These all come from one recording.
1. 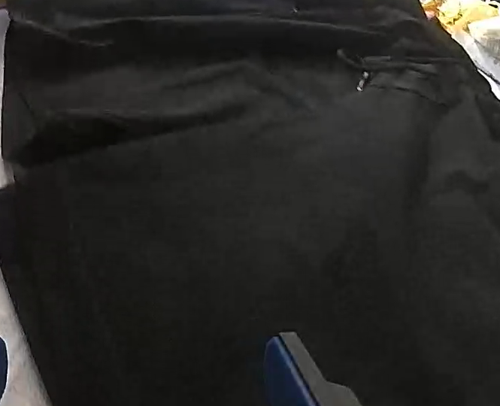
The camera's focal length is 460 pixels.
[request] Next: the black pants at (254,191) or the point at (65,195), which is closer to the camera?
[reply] The point at (65,195)
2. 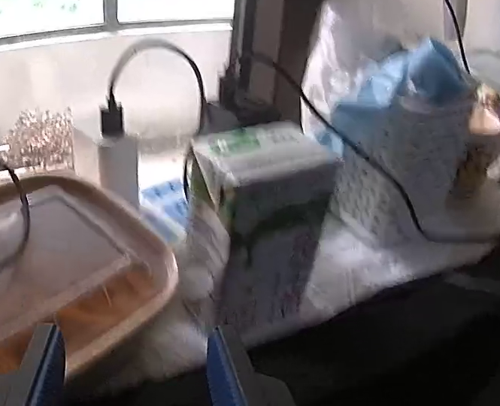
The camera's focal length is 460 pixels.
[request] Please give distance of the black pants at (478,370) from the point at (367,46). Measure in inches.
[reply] 9 in
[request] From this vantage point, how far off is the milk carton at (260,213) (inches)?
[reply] 9 in
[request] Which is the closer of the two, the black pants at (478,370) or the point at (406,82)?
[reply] The black pants at (478,370)
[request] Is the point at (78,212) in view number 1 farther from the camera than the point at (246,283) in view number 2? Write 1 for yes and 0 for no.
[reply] 0
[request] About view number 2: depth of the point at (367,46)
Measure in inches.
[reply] 13 in
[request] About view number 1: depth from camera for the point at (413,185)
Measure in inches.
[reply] 10 in
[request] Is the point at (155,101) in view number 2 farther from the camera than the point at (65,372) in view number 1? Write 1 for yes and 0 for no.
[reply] 1
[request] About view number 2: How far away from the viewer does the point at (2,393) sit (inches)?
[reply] 3 in
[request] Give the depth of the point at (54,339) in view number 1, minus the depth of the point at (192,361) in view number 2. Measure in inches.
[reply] -4 in
